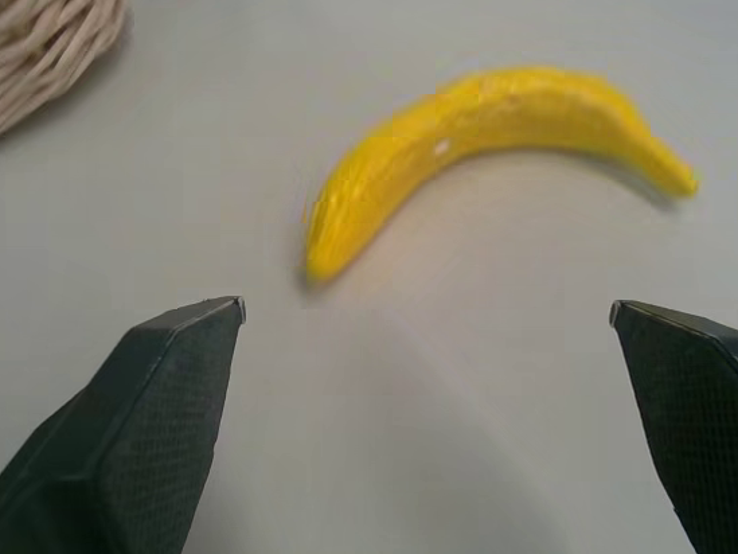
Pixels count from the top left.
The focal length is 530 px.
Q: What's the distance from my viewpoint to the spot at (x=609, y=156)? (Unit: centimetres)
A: 20.9 cm
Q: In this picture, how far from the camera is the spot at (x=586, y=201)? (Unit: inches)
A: 8.3 in
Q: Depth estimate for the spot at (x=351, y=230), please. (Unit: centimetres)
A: 17.6 cm
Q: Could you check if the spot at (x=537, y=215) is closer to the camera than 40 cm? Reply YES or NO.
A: YES
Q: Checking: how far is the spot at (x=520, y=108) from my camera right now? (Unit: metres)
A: 0.198 m
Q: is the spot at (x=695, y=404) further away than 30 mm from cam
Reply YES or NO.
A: YES
